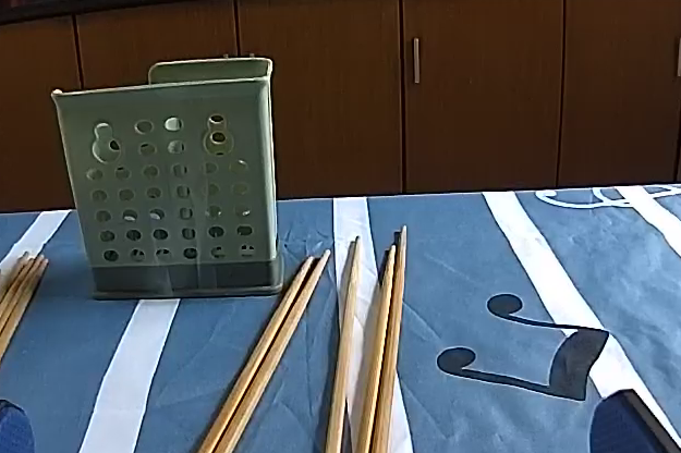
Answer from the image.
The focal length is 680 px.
farther from lens, the wooden chopstick at pixel 208,442 or the green perforated utensil holder at pixel 172,157: green perforated utensil holder
the green perforated utensil holder at pixel 172,157 breadth (mm): 128
